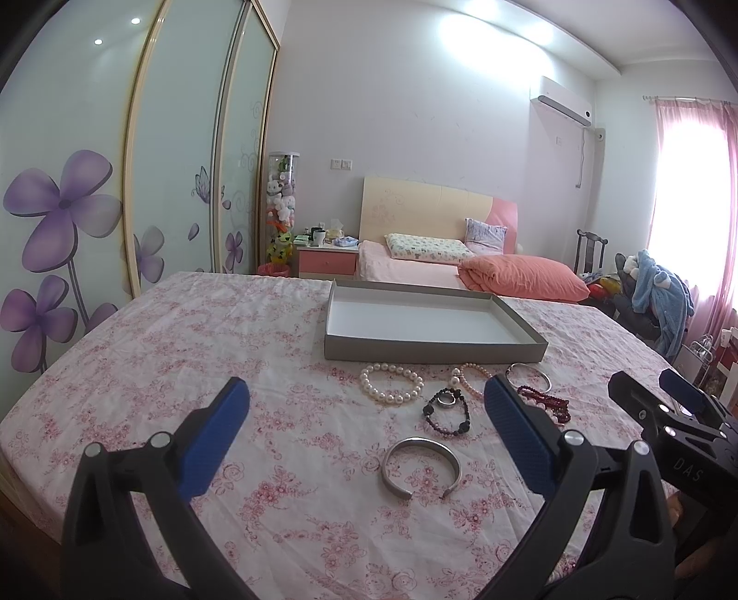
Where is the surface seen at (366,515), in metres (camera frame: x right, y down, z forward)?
(-0.001, 0.156, 0.163)

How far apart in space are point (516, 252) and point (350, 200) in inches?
65.17

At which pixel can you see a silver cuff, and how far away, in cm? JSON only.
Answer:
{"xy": [421, 466], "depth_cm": 21.0}

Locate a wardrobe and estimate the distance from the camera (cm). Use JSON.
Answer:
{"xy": [139, 185], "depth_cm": 72.3}

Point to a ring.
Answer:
[440,400]

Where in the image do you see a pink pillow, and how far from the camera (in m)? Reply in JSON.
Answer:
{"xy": [521, 277], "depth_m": 1.309}

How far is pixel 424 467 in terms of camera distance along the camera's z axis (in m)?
0.209

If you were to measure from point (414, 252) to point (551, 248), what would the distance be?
181.8 centimetres

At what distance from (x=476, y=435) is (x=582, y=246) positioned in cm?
298.3

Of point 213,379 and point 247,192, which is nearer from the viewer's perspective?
point 213,379

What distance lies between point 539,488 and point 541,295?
1.524m

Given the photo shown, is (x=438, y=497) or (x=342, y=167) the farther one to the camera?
(x=342, y=167)

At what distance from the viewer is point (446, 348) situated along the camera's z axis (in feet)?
1.135

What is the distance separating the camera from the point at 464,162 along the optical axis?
223.1 centimetres

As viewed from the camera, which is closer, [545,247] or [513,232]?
[513,232]

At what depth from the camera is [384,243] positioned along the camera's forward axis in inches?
93.10

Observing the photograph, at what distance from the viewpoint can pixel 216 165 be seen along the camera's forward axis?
4.296 ft

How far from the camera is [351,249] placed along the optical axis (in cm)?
210.4

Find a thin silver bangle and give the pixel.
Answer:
(528, 375)

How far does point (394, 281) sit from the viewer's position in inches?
62.84

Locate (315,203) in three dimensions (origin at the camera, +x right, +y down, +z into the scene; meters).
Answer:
(-0.444, -0.832, 2.289)

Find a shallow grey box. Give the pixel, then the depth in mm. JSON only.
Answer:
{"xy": [434, 352], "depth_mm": 348}

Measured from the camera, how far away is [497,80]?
1.897 meters
